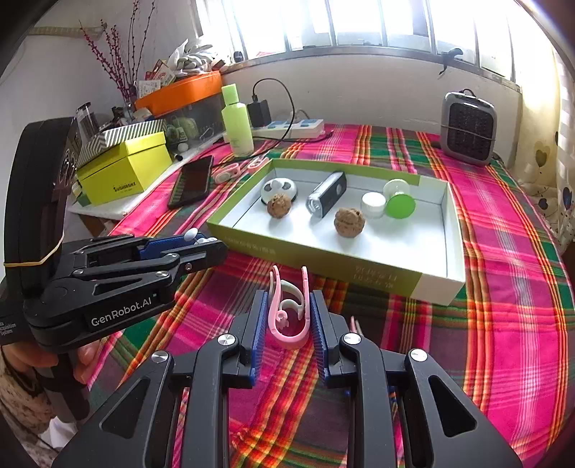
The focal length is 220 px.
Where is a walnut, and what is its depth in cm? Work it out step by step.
Position in the image: (350, 221)
Endpoints: (349, 208), (349, 237)
Span in the image = 237 - 208 = 29 px
Real span ≈ 2.7 cm
Depth = focal length * real span / span in the image = 220 * 2.7 / 29 = 20.5 cm
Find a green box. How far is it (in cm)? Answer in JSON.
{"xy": [414, 255], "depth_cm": 18.6}
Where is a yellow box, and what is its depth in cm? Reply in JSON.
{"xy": [118, 174], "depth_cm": 39.4}
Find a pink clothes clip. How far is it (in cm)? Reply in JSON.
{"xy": [278, 315], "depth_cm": 10.8}
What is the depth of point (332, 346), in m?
0.073
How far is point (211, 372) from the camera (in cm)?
6.0
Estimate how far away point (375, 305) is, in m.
0.161
